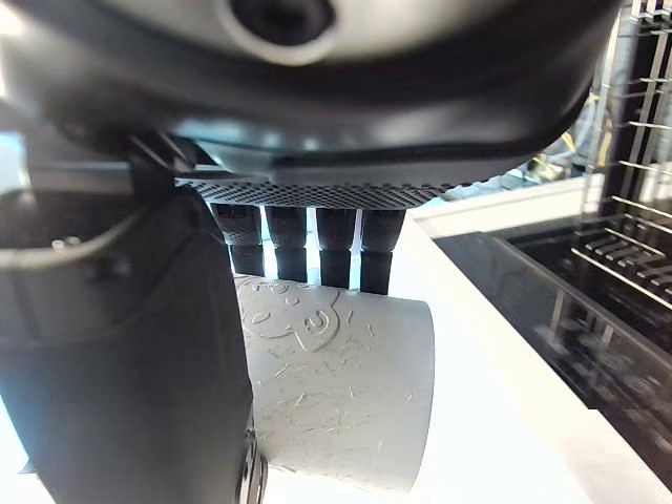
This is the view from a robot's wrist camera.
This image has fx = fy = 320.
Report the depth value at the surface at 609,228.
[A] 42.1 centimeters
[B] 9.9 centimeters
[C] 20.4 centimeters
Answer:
A
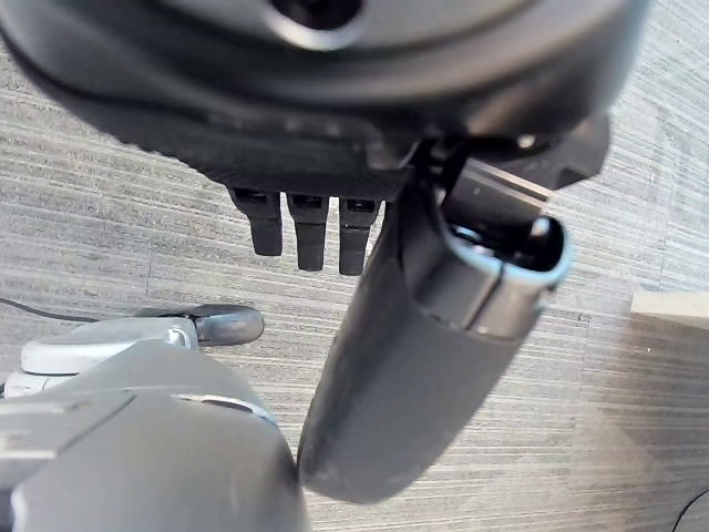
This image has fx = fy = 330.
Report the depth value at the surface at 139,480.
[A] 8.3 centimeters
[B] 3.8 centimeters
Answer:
A
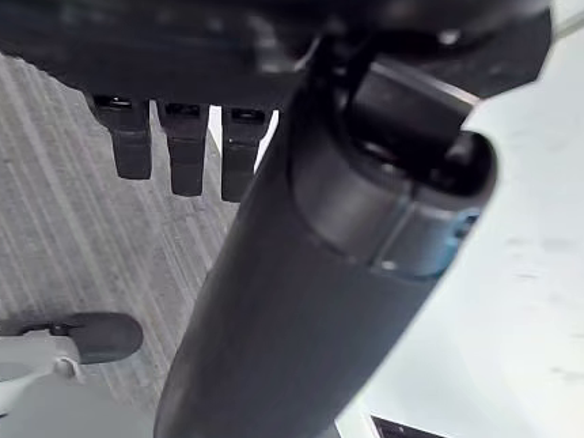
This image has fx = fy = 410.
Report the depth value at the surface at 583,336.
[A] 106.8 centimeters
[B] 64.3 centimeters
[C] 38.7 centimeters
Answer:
C
